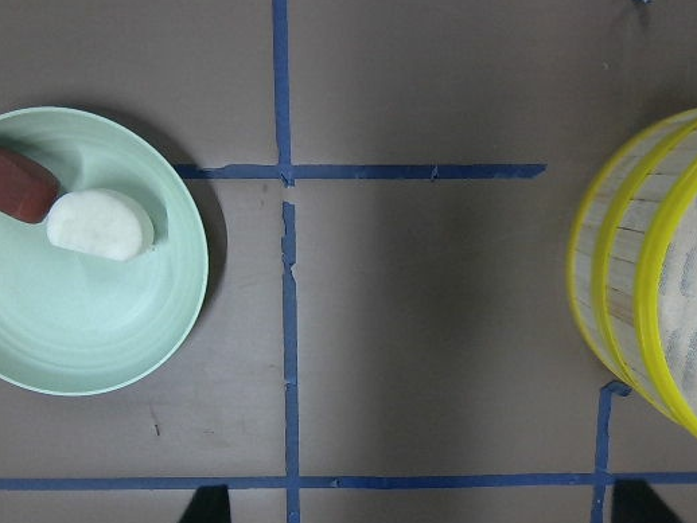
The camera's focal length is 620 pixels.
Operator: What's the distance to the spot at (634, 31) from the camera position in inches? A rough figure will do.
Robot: 17
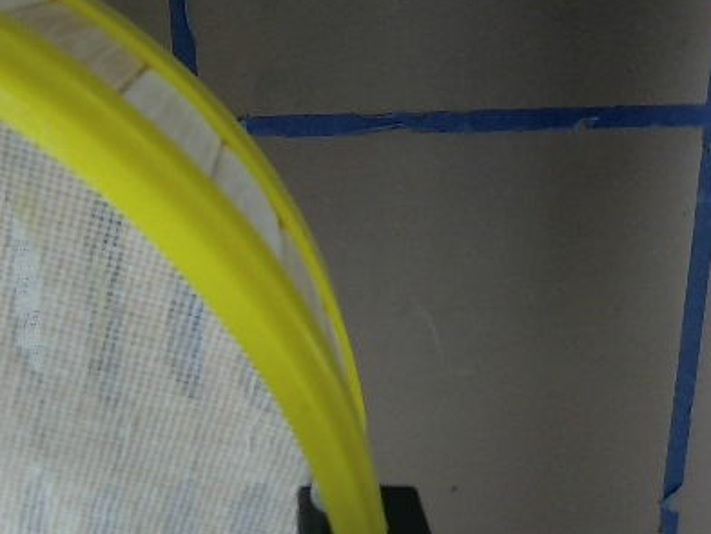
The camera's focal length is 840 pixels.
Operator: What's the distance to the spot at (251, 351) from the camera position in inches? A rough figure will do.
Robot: 3
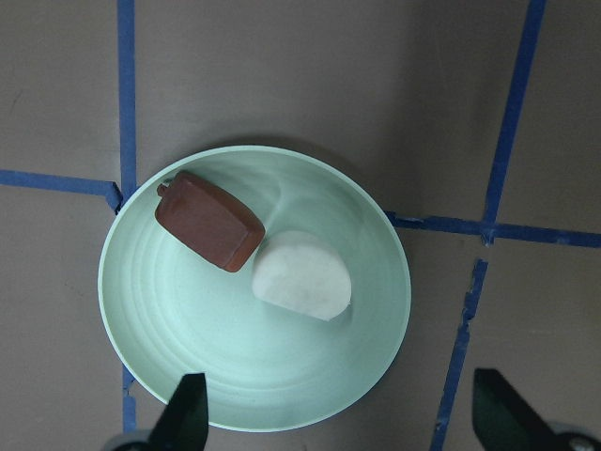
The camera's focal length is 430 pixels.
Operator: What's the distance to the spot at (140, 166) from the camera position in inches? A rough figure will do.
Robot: 11
